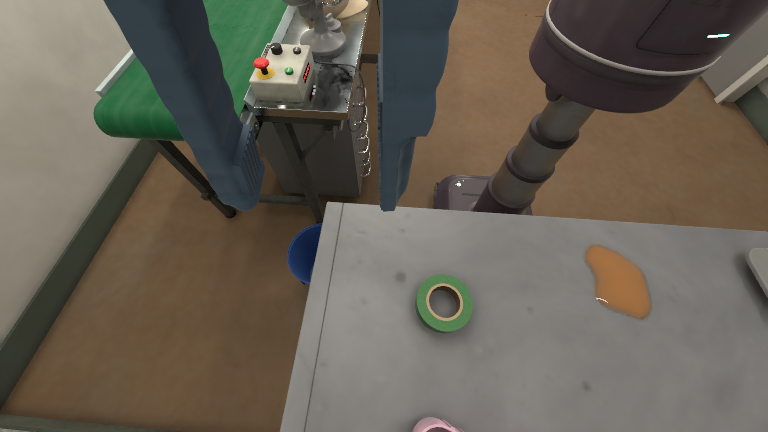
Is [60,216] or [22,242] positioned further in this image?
[60,216]

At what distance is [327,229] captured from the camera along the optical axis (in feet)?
1.220

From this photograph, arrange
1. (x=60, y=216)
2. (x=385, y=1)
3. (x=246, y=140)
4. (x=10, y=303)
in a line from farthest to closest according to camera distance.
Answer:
(x=60, y=216) > (x=10, y=303) > (x=246, y=140) > (x=385, y=1)

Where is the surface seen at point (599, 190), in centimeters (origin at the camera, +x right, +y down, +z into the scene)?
(115.8, -13.7, 149.0)

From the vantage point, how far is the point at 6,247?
100.6 centimetres

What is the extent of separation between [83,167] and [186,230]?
1.588ft

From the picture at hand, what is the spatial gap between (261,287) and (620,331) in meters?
1.240

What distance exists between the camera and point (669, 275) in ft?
1.127

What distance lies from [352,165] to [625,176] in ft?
4.948

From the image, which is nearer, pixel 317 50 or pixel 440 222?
pixel 440 222

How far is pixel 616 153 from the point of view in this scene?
5.300 feet

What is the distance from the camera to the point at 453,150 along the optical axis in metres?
1.620

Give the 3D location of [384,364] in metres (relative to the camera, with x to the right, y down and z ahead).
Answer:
(0.001, 0.158, 0.295)

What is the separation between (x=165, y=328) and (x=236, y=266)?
349 mm

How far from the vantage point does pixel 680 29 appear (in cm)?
38.4

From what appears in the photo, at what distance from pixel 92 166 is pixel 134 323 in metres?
0.747

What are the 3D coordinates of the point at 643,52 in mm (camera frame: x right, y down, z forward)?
(393, -248, 420)

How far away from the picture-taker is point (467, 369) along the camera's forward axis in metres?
0.294

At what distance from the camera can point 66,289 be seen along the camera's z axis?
1193 millimetres

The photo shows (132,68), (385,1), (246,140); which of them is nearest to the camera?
(385,1)

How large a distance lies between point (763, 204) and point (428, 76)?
2.391 metres

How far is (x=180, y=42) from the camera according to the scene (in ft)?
0.303

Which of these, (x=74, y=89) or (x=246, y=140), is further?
(x=74, y=89)
